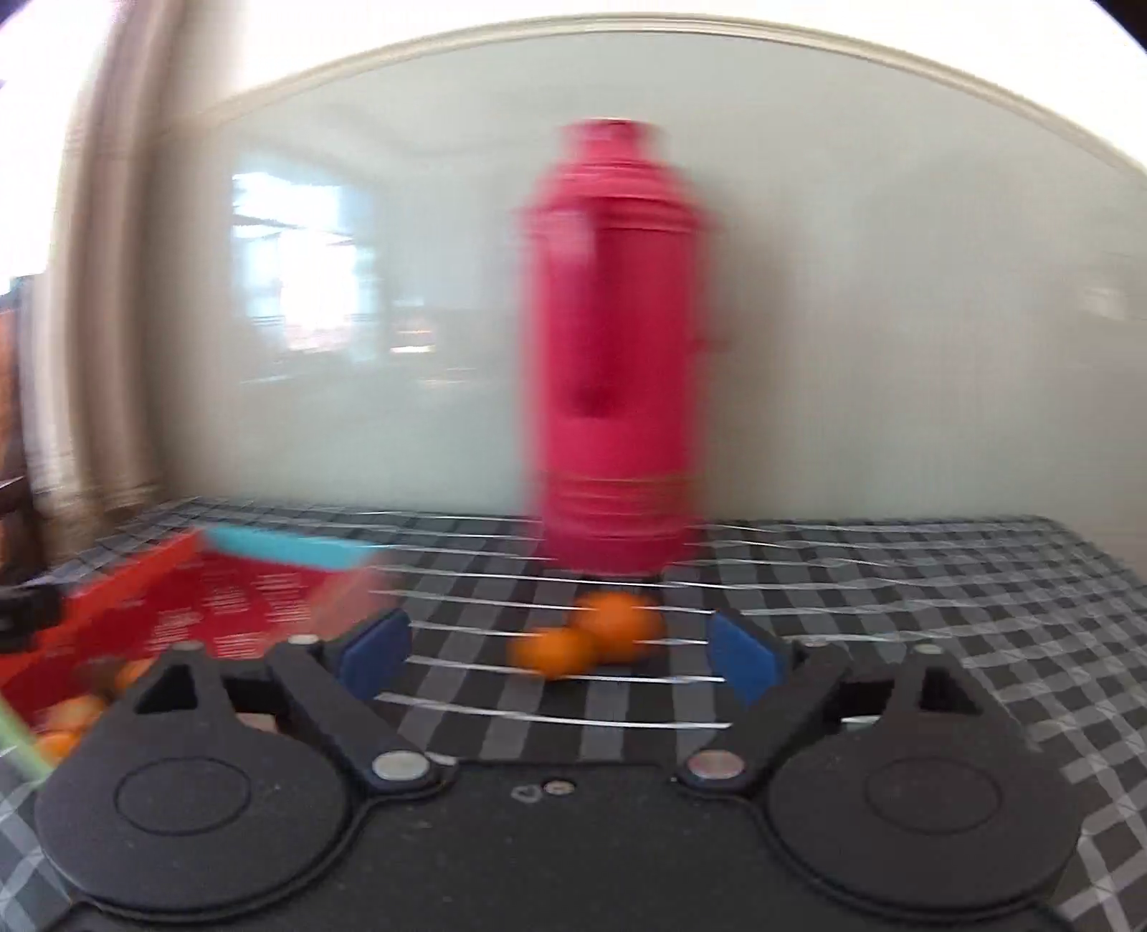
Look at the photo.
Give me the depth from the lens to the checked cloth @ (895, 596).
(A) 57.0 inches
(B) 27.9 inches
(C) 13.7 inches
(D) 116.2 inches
C
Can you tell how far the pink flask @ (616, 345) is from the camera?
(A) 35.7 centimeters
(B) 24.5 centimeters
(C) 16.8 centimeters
A
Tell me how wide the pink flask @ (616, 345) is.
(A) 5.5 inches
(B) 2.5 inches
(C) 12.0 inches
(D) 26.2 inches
A
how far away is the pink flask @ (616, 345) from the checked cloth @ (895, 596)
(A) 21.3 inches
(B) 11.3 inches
B
